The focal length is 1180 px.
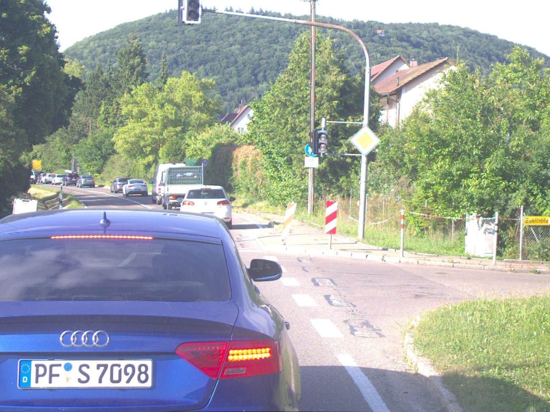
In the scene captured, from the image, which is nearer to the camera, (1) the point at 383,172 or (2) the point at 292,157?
(1) the point at 383,172

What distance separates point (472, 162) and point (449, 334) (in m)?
17.5

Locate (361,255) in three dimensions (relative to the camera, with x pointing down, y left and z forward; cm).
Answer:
(108, -190, 2588)

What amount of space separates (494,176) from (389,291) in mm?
10800

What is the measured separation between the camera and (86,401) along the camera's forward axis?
4.53 m

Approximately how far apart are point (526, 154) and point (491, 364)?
19743 mm

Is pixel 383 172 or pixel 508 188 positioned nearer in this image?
pixel 508 188

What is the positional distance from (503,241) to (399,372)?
18561 millimetres

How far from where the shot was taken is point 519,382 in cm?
874

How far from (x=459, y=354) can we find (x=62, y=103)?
2513 inches

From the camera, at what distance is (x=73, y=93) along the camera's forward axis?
2902 inches

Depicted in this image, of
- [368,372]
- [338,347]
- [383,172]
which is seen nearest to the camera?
[368,372]

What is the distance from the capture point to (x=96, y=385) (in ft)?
14.9

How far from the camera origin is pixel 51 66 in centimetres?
7046

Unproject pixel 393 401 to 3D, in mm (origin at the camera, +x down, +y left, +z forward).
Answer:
(1404, -853, 8529)

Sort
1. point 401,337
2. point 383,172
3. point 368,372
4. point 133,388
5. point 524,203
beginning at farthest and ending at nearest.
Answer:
1. point 383,172
2. point 524,203
3. point 401,337
4. point 368,372
5. point 133,388

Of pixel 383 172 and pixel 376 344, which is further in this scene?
pixel 383 172

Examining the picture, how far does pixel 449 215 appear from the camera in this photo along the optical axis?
29.8m

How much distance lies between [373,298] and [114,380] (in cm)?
1194

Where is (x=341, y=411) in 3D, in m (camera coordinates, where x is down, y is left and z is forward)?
(1.41, -0.46, 8.15)

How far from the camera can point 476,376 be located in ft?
29.2

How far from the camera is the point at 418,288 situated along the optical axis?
61.7 ft

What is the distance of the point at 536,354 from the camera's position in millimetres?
10284
